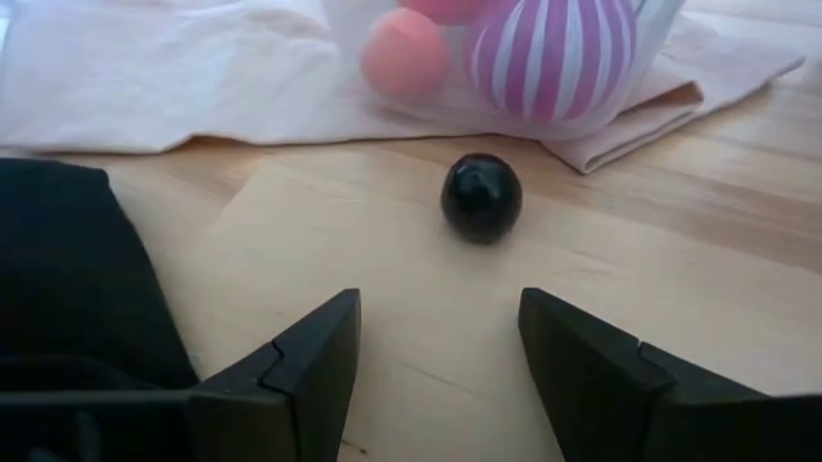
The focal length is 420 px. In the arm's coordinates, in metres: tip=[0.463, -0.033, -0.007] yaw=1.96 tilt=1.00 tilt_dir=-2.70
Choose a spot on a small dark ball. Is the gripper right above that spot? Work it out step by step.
Small dark ball: at (482, 196)
Where the gripper would land: (449, 307)
Offset right in the image ≈ 0.010 m
Offset up in the image ≈ 0.022 m
Image right, in the arm's axes = (cos(yaw), sin(yaw)) = (cos(1.96), sin(1.96)) = (-0.379, 0.925)
Image up, in the arm's axes = (-sin(yaw), cos(yaw)) = (-0.925, -0.379)
Move = offset right · image right + offset up · image up = 0.010 · (-0.379, 0.925) + 0.022 · (-0.925, -0.379) = (-0.024, 0.001) m
Goal = tip + move = (0.463, -0.033) + (-0.024, 0.001) = (0.439, -0.032) m
Distance to move = √((-0.024)² + 0.001²) = 0.024 m
Lined up (within 0.02 m)? 0.024 ≥ 0.02, so no
